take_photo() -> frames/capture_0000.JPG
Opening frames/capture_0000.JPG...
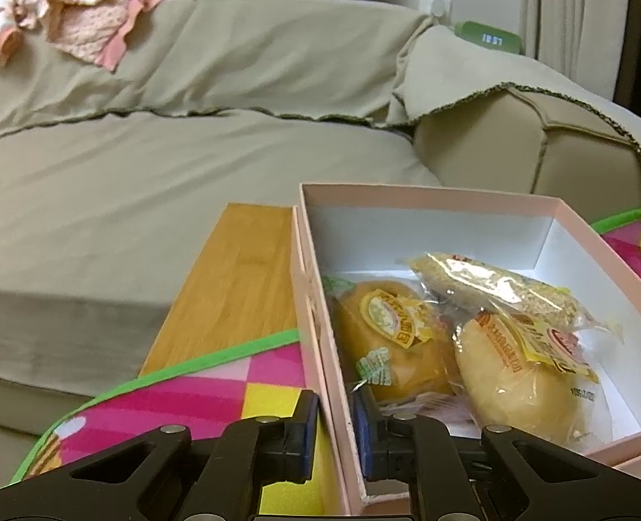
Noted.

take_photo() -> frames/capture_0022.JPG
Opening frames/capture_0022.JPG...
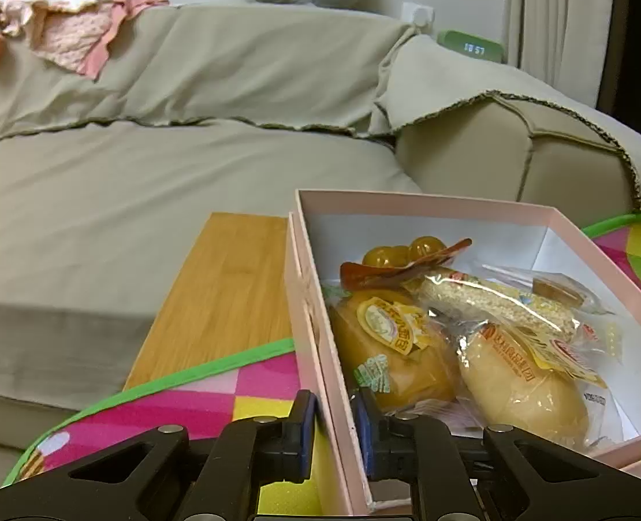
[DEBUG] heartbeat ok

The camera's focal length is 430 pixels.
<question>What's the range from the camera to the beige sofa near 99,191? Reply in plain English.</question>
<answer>The beige sofa near 99,191 lies at roughly 55.1 cm from the camera.</answer>
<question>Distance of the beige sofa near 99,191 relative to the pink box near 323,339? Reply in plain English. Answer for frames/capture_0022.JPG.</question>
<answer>The segment joining the pink box near 323,339 and the beige sofa near 99,191 has a length of 52.5 cm.</answer>
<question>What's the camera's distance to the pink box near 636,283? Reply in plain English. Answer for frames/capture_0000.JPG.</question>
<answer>The camera's distance to the pink box near 636,283 comes out to 19.7 cm.</answer>
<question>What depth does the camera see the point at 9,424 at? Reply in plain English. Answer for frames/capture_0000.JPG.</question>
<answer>The depth of the point at 9,424 is 57.1 cm.</answer>
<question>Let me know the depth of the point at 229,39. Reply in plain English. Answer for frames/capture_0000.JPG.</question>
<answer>The picture puts the point at 229,39 at a depth of 82.5 cm.</answer>
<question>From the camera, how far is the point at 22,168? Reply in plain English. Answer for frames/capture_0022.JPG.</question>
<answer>The point at 22,168 appears at a camera distance of 61.7 cm.</answer>
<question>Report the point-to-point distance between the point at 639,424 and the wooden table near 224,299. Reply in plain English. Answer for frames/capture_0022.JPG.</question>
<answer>The distance from the point at 639,424 to the wooden table near 224,299 is 26.5 cm.</answer>
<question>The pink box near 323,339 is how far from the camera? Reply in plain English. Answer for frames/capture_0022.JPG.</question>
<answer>The camera is separated from the pink box near 323,339 by 15.1 cm.</answer>
